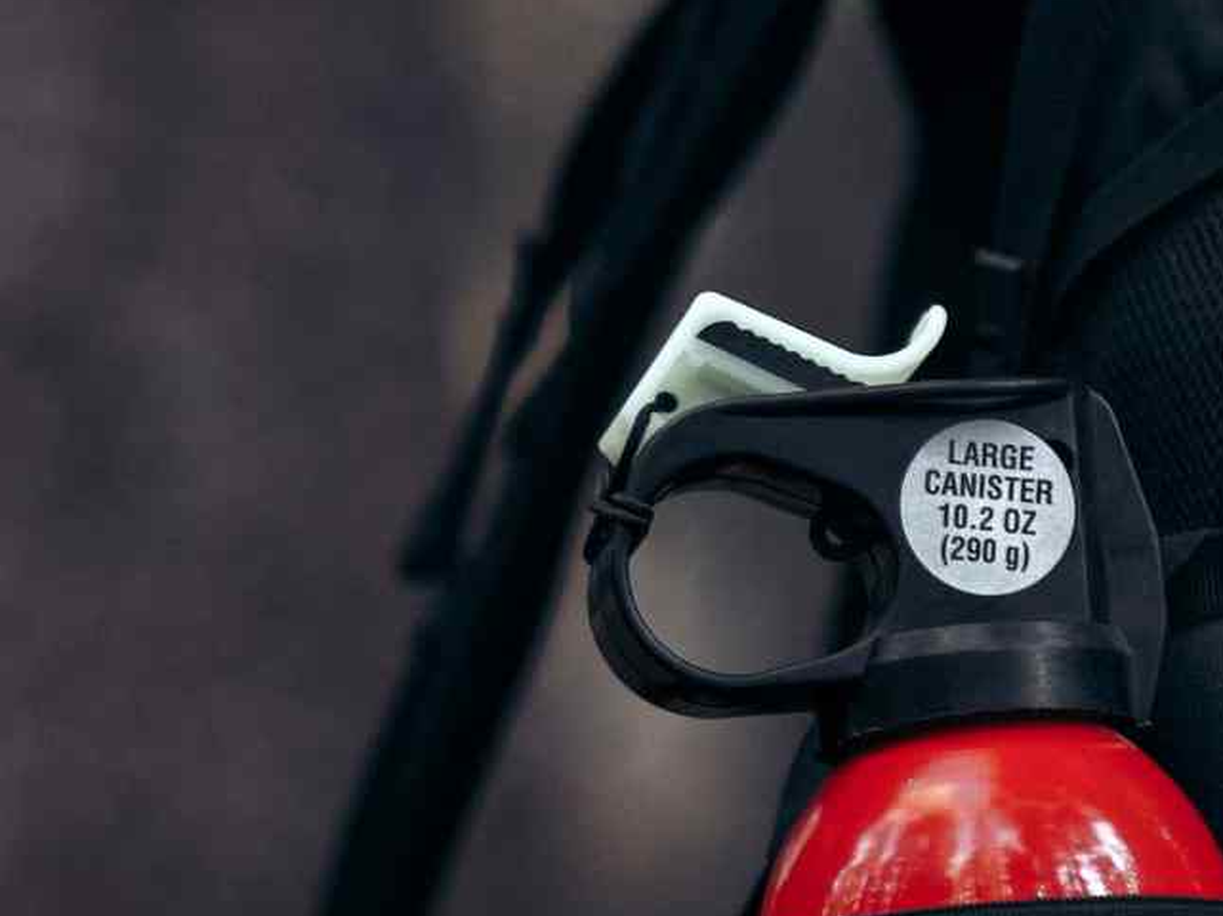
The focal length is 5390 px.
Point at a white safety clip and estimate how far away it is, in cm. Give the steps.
Position in the image: (756, 365)
Edges: (603, 424), (947, 331)
Span in the image = sqrt((947 - 603)^2 + (424 - 331)^2) = 356 px
Actual span: about 4.2 cm
Distance from the camera = focal length * actual span / span in the image = 5390 * 4.2 / 356 = 63.6 cm
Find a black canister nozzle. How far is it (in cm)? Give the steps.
Position in the image: (920, 533)
Edges: (611, 464), (1160, 602)
Span in the image = sqrt((1160 - 611)^2 + (602 - 464)^2) = 566 px
Actual span: about 6.5 cm
Distance from the camera = focal length * actual span / span in the image = 5390 * 6.5 / 566 = 61.9 cm
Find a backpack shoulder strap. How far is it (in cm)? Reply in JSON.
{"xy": [453, 743], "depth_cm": 76.8}
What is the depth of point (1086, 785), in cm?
61.3
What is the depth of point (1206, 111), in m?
0.656
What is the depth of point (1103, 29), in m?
0.670
